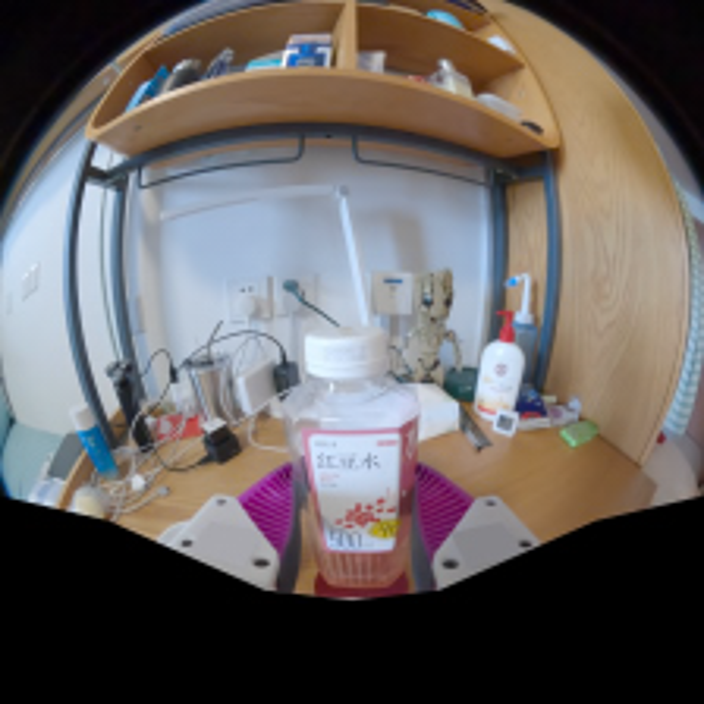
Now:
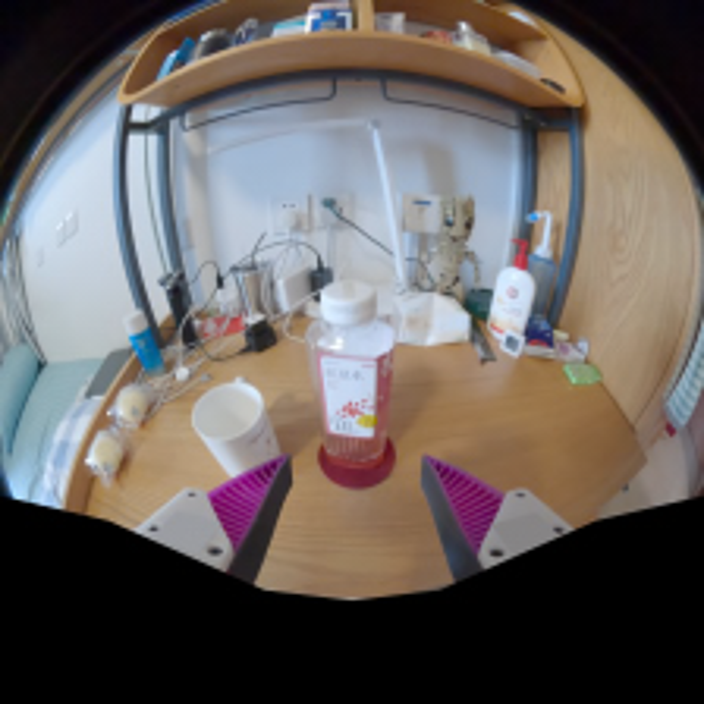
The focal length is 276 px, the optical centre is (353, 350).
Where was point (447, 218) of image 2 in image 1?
[425, 296]
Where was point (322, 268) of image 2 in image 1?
[286, 363]
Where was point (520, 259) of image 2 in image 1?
[505, 331]
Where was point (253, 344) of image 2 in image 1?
[213, 453]
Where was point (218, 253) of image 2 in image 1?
[170, 342]
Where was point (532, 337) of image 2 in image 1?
[524, 410]
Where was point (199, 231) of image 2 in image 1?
[151, 313]
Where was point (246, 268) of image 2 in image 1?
[201, 363]
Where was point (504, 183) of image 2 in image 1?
[474, 250]
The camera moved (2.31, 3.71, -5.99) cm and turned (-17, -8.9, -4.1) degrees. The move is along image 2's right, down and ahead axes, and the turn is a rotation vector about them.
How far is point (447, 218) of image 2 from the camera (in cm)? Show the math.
In image 1: (425, 296)
Lens distortion: too large to triangulate
Depth ≈ 41.7 cm
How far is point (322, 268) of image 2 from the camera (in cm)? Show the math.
In image 1: (286, 363)
Lens distortion: small
With the camera's turn undone = (286, 363) rotated by (17, 8.9, 4.1) degrees = (331, 277)
Disparity in x = 331 − 322 = 9 px, too small to triangulate
Depth ≈ 50.8 cm
